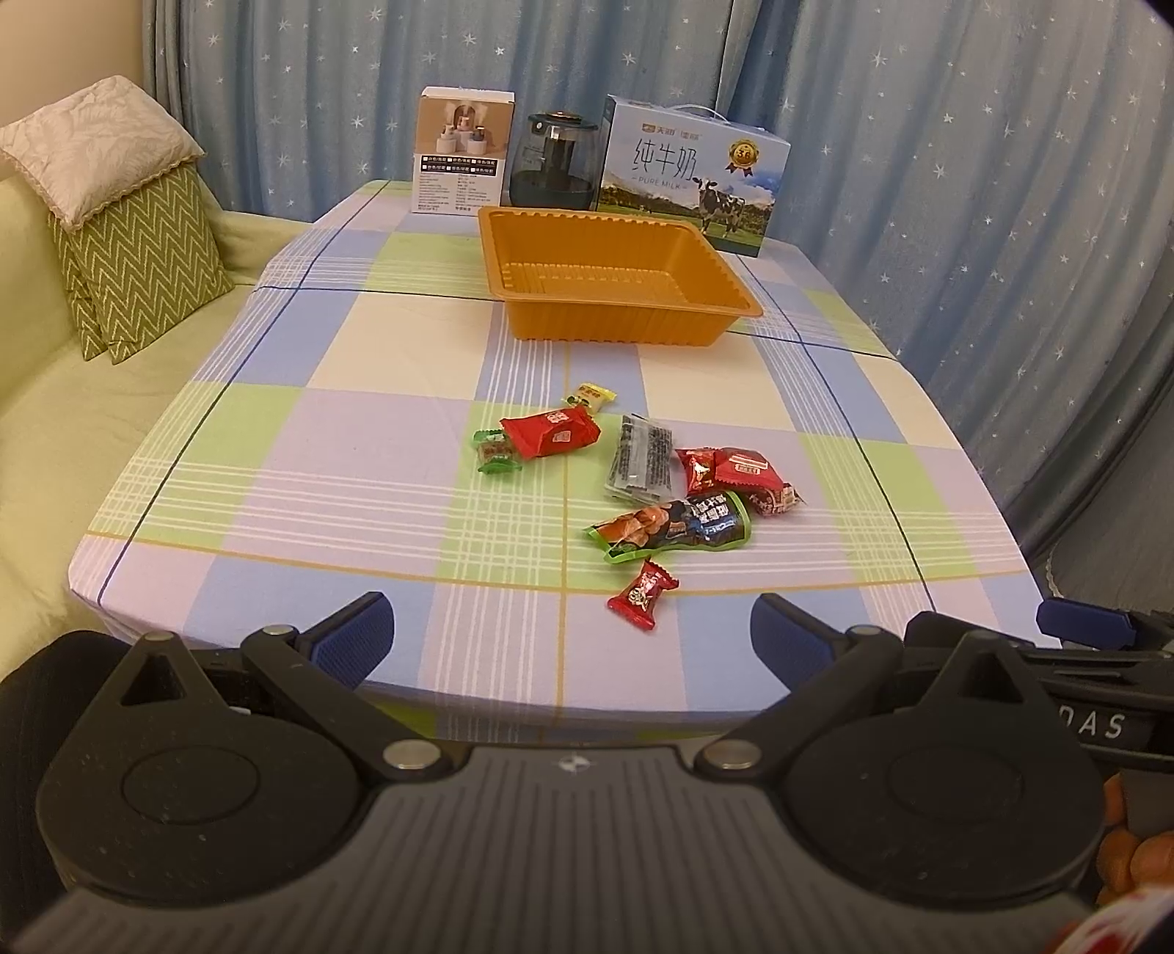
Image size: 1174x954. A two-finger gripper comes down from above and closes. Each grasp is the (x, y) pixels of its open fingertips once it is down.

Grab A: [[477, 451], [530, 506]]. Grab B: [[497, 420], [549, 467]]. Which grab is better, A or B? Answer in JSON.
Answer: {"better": "B", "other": "slips"}

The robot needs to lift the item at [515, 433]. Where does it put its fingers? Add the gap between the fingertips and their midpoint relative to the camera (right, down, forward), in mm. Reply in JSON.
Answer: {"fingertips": [[511, 410], [555, 476]], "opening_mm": 75, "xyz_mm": [-30, -17, 405]}

